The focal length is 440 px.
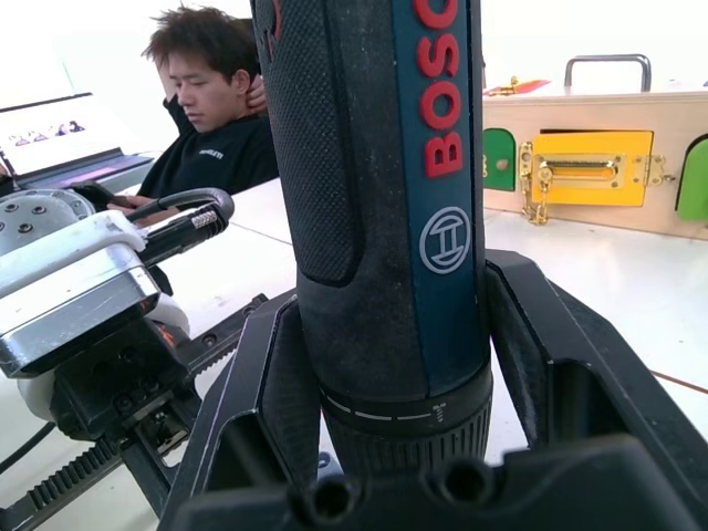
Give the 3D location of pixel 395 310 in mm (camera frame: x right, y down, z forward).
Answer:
(6, 8, 69)

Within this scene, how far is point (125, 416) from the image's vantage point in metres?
0.134

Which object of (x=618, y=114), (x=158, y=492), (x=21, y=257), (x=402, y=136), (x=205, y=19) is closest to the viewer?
(x=402, y=136)

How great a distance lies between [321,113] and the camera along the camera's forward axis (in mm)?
61

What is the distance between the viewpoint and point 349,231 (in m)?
0.066

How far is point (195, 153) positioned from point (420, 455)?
98.4 cm

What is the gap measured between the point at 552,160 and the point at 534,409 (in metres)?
0.386

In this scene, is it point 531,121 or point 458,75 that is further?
point 531,121

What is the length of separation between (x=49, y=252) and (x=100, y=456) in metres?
0.077

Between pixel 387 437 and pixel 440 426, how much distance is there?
0.40 inches

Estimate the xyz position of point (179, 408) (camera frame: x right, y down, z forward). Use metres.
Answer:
(-0.062, 0.051, 0.150)

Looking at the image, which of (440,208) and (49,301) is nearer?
(440,208)

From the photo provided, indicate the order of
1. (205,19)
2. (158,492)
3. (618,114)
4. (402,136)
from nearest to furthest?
(402,136), (158,492), (618,114), (205,19)

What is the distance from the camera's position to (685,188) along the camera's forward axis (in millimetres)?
346

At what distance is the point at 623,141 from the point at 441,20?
0.380 metres

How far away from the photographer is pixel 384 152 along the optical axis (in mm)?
61

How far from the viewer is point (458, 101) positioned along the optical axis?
0.064m

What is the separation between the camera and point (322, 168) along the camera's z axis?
0.210 feet

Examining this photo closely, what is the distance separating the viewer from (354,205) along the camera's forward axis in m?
0.064

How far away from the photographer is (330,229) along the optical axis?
6.7 centimetres

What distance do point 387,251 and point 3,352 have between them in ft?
0.309

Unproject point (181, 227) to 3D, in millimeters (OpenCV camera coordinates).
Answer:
(-53, -11, 130)

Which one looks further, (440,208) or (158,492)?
(158,492)
